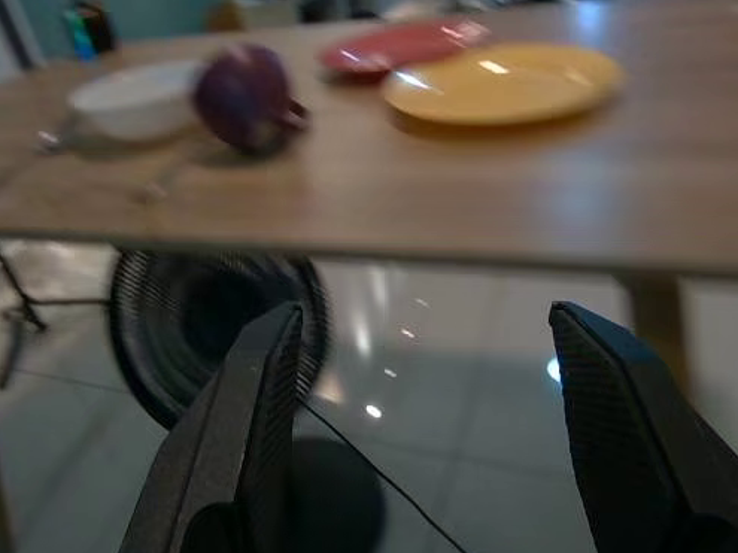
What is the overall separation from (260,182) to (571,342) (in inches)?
16.57

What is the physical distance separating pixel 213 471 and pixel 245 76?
0.459m

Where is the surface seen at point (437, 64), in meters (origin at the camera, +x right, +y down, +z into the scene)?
(0.073, -0.225, 0.644)

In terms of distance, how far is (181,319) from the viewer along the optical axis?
83.0cm

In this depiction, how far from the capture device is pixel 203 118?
0.500 metres

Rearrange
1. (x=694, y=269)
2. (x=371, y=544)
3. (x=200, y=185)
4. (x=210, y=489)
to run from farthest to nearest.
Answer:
(x=371, y=544) > (x=200, y=185) > (x=694, y=269) > (x=210, y=489)

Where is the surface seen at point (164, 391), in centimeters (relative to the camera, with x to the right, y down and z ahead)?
(-27.7, 15.5, 84.0)

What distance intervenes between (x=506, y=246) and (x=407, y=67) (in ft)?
1.211

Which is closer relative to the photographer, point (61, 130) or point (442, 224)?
point (442, 224)

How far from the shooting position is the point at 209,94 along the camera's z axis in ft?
1.593

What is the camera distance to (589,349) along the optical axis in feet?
0.304

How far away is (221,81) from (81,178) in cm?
18.4

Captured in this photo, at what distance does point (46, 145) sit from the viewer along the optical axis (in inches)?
26.53

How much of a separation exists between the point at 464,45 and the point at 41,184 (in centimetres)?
47.0

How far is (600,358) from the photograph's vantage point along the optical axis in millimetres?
90

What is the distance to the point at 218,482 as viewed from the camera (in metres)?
0.070

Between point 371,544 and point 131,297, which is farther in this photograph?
point 371,544

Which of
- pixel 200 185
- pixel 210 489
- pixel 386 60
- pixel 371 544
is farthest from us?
pixel 371 544

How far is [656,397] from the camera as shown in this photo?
0.268 feet

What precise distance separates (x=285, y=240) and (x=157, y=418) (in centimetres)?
53.2

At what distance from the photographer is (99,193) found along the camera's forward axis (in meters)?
0.529

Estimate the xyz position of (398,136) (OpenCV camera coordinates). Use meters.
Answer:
(0.025, -0.122, 0.528)
